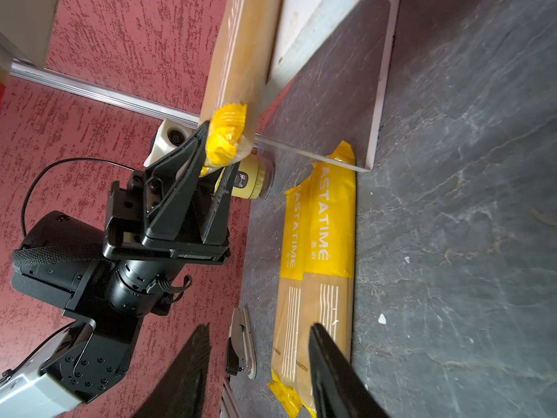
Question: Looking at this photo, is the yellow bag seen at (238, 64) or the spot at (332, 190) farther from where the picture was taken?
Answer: spot at (332, 190)

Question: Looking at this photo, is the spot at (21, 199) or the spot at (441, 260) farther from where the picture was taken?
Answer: spot at (21, 199)

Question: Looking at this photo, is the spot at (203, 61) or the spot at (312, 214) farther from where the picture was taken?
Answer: spot at (203, 61)

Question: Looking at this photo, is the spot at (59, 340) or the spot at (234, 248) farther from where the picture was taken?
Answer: spot at (234, 248)

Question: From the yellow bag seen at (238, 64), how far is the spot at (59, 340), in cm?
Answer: 30.6

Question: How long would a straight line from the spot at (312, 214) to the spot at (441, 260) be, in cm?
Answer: 15.6

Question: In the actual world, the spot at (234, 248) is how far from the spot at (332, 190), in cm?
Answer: 52.8

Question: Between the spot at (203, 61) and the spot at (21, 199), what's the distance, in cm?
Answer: 58.9

